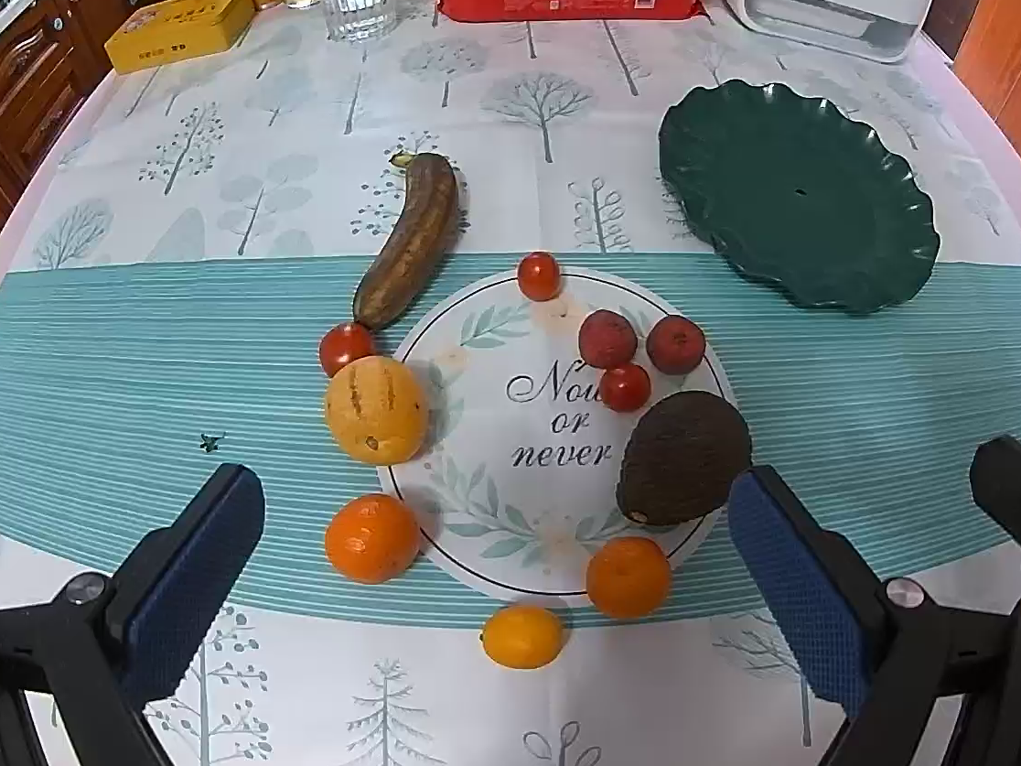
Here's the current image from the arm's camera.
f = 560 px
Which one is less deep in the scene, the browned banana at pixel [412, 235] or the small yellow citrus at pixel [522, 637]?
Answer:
Pretty sure it's the small yellow citrus.
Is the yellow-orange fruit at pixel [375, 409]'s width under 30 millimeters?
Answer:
no
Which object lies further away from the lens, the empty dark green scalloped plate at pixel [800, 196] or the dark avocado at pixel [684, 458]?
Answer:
Farther: the empty dark green scalloped plate
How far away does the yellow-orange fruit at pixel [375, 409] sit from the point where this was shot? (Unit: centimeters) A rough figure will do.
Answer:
It's 26 centimeters away.
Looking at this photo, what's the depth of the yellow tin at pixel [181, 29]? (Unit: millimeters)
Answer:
Close to 528 millimeters.
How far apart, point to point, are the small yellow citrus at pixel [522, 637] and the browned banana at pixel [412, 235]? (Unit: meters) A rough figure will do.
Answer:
Best guess: 0.23 meters.
